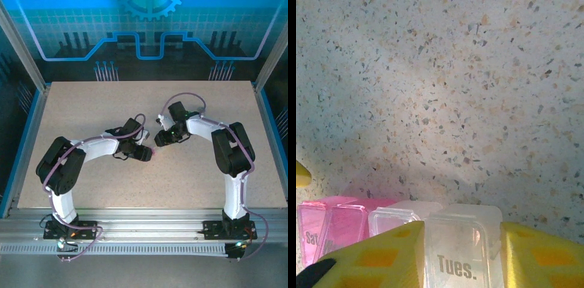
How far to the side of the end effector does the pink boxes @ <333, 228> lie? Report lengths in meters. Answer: left: 0.064
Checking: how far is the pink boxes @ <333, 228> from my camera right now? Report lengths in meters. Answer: 0.116
